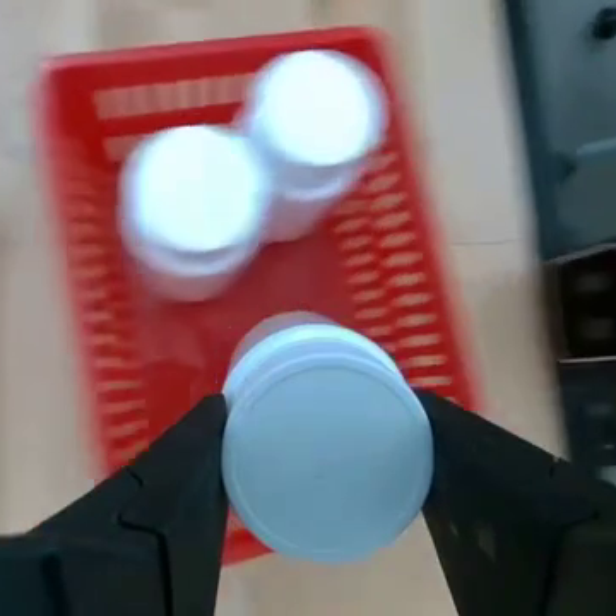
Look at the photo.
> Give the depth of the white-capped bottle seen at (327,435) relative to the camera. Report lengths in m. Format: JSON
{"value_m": 0.089}
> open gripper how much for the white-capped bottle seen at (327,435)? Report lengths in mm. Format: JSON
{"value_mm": 34}
